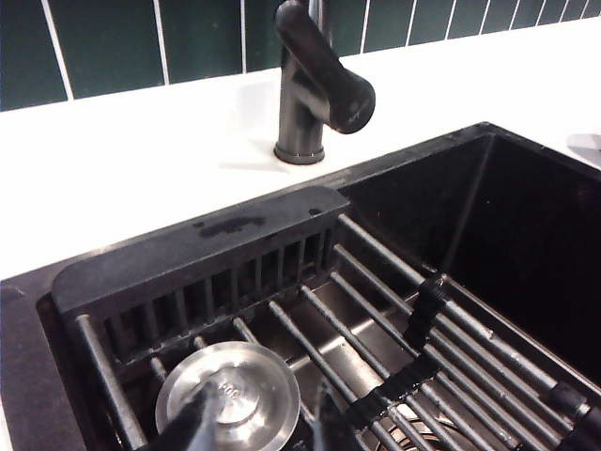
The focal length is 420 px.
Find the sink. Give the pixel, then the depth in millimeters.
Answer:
[527,244], 475 millimeters

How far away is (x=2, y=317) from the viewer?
22.9 centimetres

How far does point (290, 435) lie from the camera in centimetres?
24.9

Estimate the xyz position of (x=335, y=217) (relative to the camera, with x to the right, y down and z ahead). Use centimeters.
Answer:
(2.1, -0.7, 33.4)

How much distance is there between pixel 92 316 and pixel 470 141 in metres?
0.387

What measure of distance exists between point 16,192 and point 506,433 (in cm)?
38.6

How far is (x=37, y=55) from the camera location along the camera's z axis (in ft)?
0.998

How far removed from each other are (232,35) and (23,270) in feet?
0.840

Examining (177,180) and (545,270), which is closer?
(177,180)

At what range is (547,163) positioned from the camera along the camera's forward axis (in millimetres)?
434

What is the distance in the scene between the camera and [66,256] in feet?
0.901

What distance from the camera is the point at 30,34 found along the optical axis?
0.295 metres

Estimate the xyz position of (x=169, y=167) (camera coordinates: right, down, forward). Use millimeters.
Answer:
(-122, -52, 373)

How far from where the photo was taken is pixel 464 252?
1.779ft

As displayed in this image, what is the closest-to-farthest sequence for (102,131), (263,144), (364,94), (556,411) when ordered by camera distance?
(556,411)
(364,94)
(102,131)
(263,144)

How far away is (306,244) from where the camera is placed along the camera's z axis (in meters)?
0.337

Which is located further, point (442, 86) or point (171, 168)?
point (442, 86)

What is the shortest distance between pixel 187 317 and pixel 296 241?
95 millimetres
